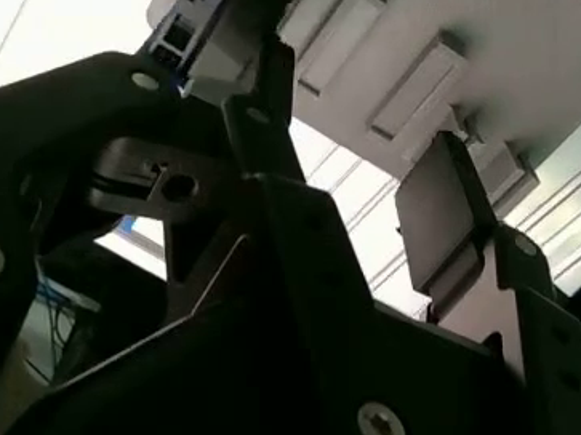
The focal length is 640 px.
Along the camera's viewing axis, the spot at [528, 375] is 8.5 centimeters out.
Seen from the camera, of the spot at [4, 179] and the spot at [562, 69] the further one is the spot at [562, 69].
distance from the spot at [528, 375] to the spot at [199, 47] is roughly 9.8 centimeters
